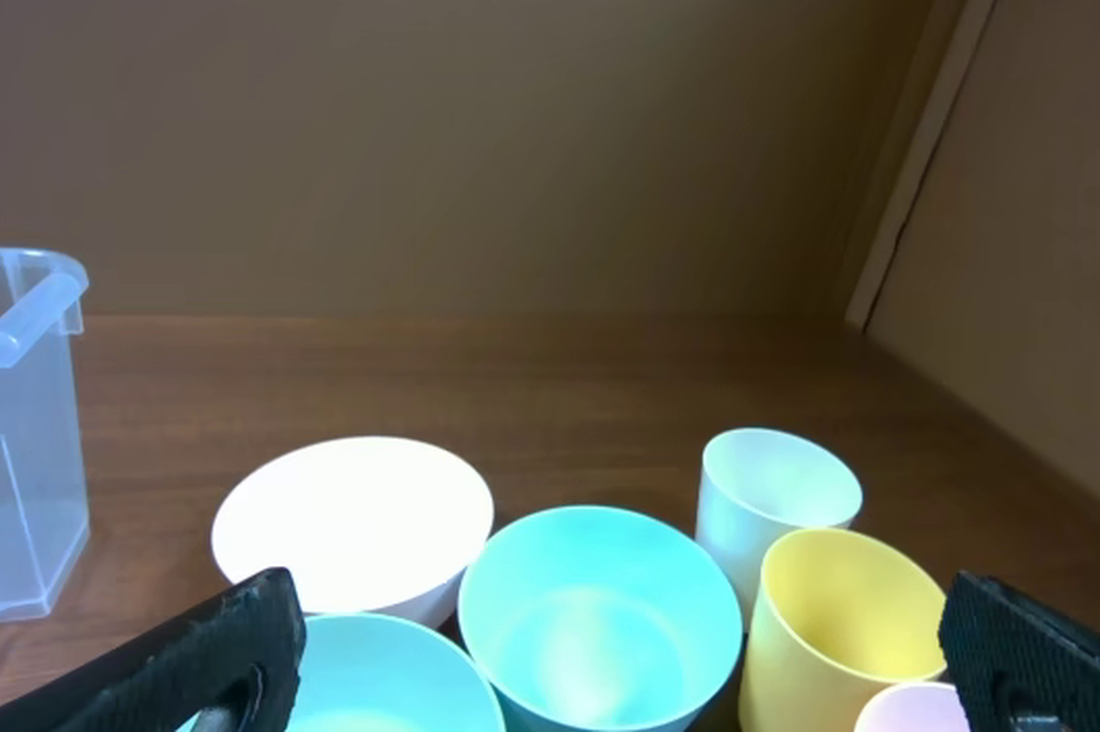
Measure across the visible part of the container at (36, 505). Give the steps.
True size ≈ 15.9 cm
Edges: (36, 251), (36, 617)
Size in the image = 617 - 251 = 366 px
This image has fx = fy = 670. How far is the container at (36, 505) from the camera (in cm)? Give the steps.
Depth = focal length × true size / size in the image = 670 × 15.9 / 366 = 29.1 cm
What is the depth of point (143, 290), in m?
0.530
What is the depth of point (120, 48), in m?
0.455
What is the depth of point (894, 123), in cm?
69.6
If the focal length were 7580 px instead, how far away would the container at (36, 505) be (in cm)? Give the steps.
Depth = focal length × true size / size in the image = 7580 × 15.9 / 366 = 329.3 cm
